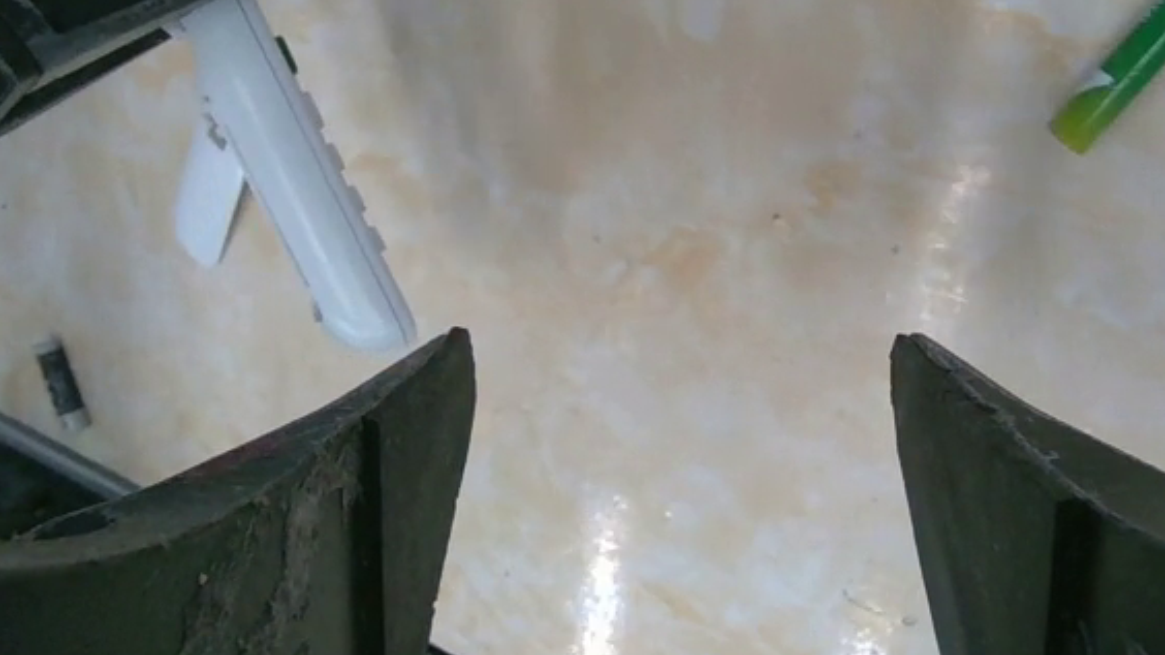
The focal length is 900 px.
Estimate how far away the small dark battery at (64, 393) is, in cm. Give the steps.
Physical span ≈ 4.2 cm
Opposite edges: (46, 339), (76, 429)
Apparent span = √((76 − 46)² + (429 − 339)²) = 95 px
Depth = focal length × physical span / apparent span = 900 × 4.2 / 95 = 39.8 cm
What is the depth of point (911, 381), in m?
0.135
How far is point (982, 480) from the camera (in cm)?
10.3
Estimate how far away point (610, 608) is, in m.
0.292
